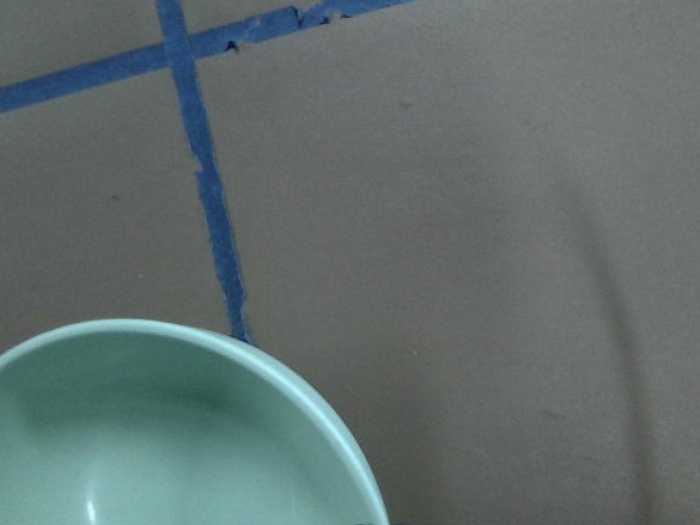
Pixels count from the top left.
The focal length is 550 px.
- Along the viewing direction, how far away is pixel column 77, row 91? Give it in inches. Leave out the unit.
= 8.4
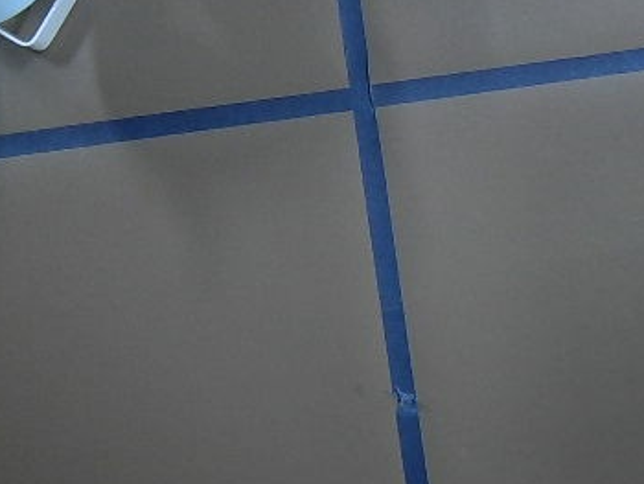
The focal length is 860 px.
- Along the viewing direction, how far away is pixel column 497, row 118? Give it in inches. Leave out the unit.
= 14.5
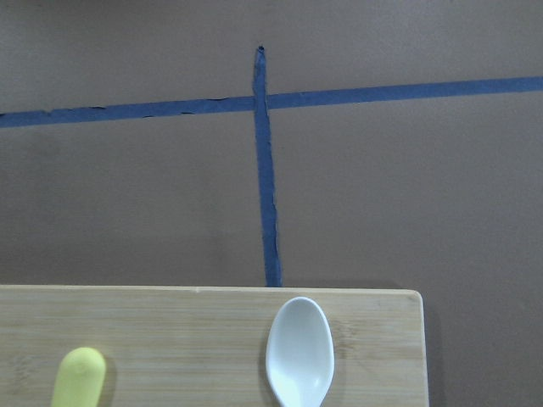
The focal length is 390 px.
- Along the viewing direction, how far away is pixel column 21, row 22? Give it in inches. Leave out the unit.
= 10.3
